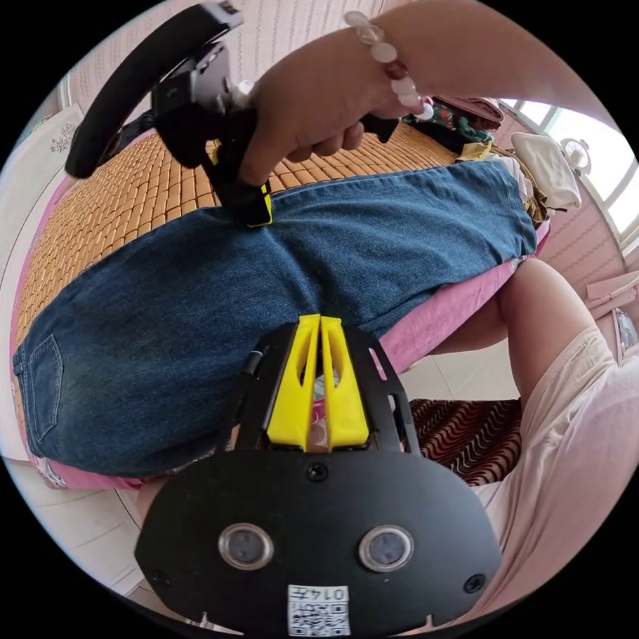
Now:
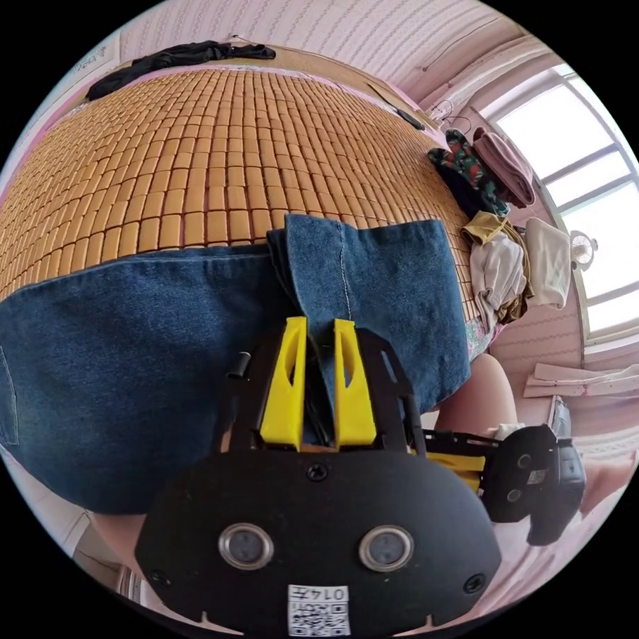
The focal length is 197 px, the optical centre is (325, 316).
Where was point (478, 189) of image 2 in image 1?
[456, 129]
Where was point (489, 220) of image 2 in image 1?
[476, 148]
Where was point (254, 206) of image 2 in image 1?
[281, 172]
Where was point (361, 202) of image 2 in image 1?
[359, 157]
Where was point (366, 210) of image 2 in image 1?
[365, 161]
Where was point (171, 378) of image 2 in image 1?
[243, 272]
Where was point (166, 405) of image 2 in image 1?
[238, 297]
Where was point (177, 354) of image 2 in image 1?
[247, 254]
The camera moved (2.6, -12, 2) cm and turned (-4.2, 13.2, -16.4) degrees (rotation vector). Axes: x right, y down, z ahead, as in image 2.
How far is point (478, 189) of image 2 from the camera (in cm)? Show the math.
Same point in image 1: (456, 129)
Lens distortion: too large to triangulate
Depth ~ 41.3 cm
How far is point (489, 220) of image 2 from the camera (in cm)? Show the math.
Same point in image 1: (476, 148)
Lens distortion: too large to triangulate
Depth ~ 39.1 cm
